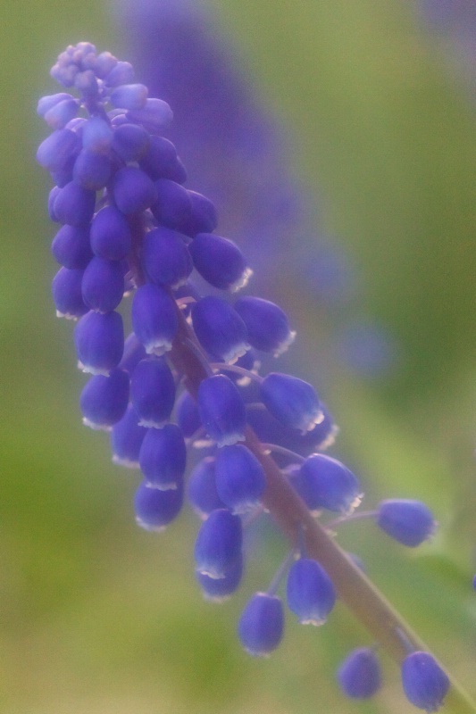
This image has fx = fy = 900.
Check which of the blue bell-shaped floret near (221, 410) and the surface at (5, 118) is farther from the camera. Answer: the surface at (5, 118)
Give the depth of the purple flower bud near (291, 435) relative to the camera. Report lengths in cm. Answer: about 8.3 cm
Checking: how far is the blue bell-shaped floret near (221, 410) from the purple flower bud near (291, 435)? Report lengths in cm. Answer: about 1.4 cm
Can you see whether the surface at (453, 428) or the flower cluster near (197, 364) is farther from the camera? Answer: the surface at (453, 428)
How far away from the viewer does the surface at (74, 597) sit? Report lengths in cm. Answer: about 10.3 cm
